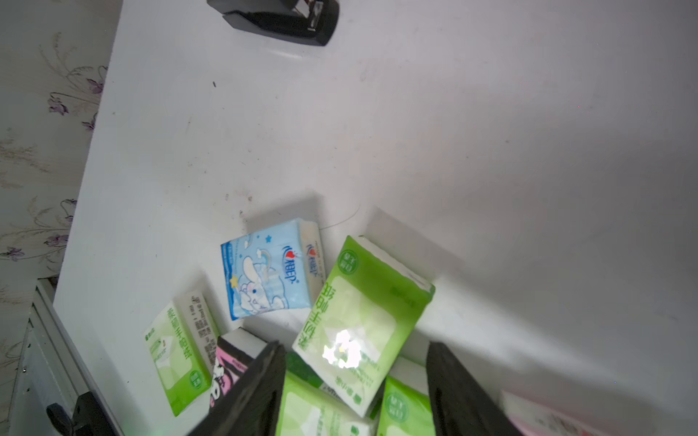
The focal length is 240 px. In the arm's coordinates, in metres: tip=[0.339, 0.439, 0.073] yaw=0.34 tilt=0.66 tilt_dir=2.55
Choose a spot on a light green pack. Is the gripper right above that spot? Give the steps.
Light green pack: at (374, 298)
Spot straight below the gripper: (374, 330)
Gap right in the picture ≈ 0.001 m
Gap up in the picture ≈ 0.014 m
Picture right, in the arm's axes = (cos(yaw), sin(yaw)) = (cos(0.34), sin(0.34)) = (0.943, 0.333)
Picture up, in the arm's axes = (-sin(yaw), cos(yaw)) = (-0.333, 0.943)
Move = gap right * picture right + gap up * picture up = 0.001 * (0.943, 0.333) + 0.014 * (-0.333, 0.943) = (-0.004, 0.014) m
New position = tip + move = (0.339, 0.439) + (-0.004, 0.014) = (0.335, 0.453) m
Distance to move = sqrt((-0.004)^2 + 0.014^2) = 0.015 m
Lined up (within 0.02 m)? 0.015 < 0.02, so yes
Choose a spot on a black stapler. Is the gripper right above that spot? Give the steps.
Black stapler: at (301, 21)
Spot straight below the gripper: (374, 330)
Gap right in the picture ≈ -0.058 m
Gap up in the picture ≈ 0.178 m
Picture right, in the arm's axes = (cos(yaw), sin(yaw)) = (cos(0.34), sin(0.34)) = (0.943, 0.333)
Picture up, in the arm's axes = (-sin(yaw), cos(yaw)) = (-0.333, 0.943)
Move = gap right * picture right + gap up * picture up = -0.058 * (0.943, 0.333) + 0.178 * (-0.333, 0.943) = (-0.114, 0.149) m
New position = tip + move = (0.339, 0.439) + (-0.114, 0.149) = (0.225, 0.588) m
Distance to move = sqrt((-0.114)^2 + 0.149^2) = 0.188 m
Lined up (within 0.02 m)? 0.188 >= 0.02, so no
